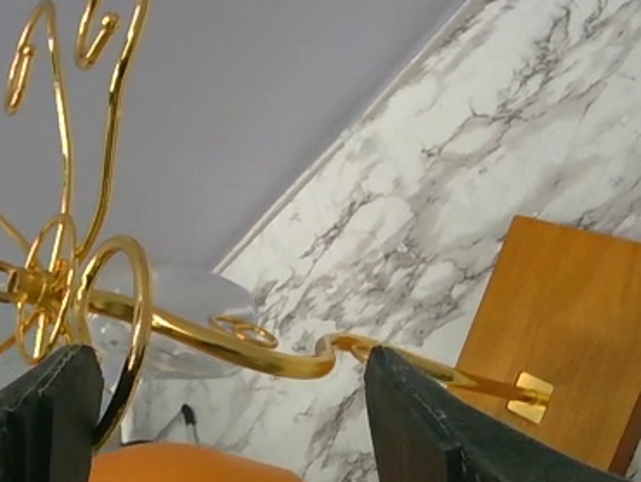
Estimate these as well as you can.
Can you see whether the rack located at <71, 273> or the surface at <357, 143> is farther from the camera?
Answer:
the surface at <357, 143>
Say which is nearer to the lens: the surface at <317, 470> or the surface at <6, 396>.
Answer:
the surface at <6, 396>
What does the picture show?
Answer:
A shiny gold metal stand with curved hooks and a wooden base is seen close up between two dark gripper fingers, with a clear object and something orange nearby.
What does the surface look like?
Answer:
It is a white marble-patterned surface with grey veins.
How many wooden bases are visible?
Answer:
There is one wooden base.
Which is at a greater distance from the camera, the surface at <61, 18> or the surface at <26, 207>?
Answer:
the surface at <26, 207>
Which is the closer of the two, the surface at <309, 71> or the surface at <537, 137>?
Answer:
the surface at <537, 137>
